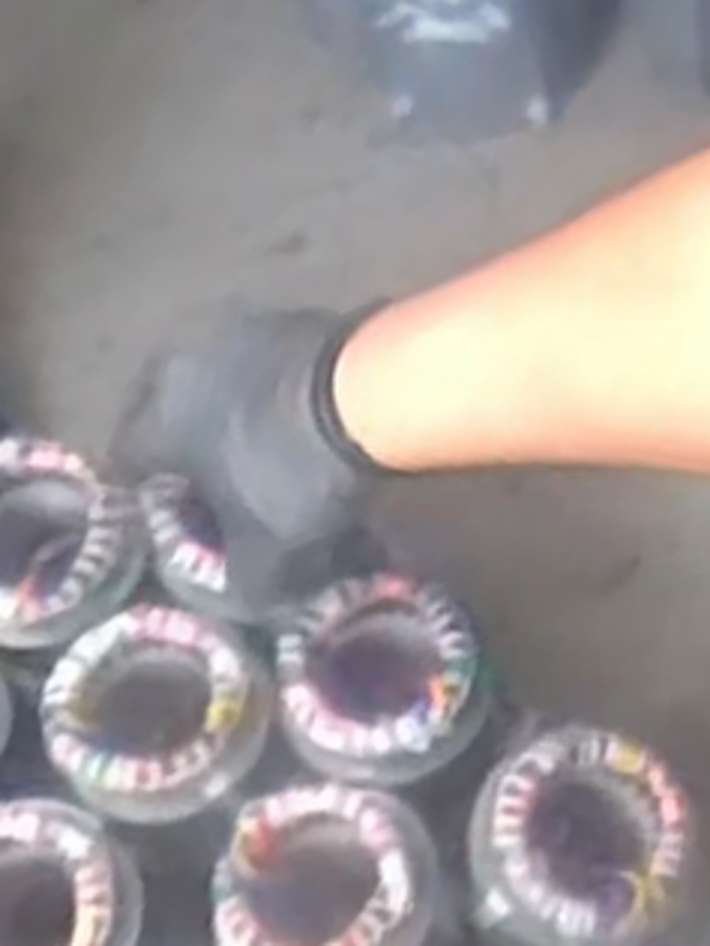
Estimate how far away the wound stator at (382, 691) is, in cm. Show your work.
Edge pixels: (276, 680), (489, 680)
Physical span ≈ 8.5 cm
Span in pixels = 489 - 276 = 213 px
Focal length ≈ 1960 px
Depth = focal length × physical span / span in pixels = 1960 × 8.5 / 213 = 78.2 cm
